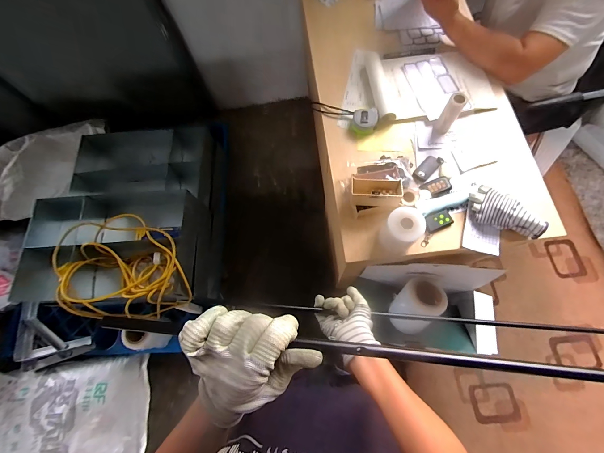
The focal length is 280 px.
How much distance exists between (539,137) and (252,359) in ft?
5.297

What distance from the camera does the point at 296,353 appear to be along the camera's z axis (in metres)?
0.223

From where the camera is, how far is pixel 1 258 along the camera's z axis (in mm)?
1095

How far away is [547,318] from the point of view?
1.150 m

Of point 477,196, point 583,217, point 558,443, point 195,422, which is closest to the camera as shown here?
point 195,422

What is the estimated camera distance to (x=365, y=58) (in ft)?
2.596

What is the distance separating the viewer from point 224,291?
52.44 inches

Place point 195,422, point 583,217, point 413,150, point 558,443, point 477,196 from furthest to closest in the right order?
point 583,217 > point 558,443 > point 413,150 > point 477,196 > point 195,422

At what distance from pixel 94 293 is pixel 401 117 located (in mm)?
1205

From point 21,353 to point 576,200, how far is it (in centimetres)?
253.4

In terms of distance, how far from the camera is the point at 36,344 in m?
1.128

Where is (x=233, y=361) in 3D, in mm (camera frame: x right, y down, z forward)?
(-53, 104, 212)

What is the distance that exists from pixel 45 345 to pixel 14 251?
410 millimetres

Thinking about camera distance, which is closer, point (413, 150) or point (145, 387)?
point (413, 150)

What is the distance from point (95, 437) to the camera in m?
1.064

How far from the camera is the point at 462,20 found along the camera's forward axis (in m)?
0.728

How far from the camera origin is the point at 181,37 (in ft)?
4.127

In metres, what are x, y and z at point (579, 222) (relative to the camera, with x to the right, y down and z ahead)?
(1.305, -0.019, 1.299)

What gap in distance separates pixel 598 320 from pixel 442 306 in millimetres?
998

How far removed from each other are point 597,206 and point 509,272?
606 millimetres

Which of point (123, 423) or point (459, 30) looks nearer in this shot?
point (459, 30)

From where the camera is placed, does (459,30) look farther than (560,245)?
No

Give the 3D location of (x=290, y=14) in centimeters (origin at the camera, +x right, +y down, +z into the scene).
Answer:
(-5.2, -99.4, 129.8)
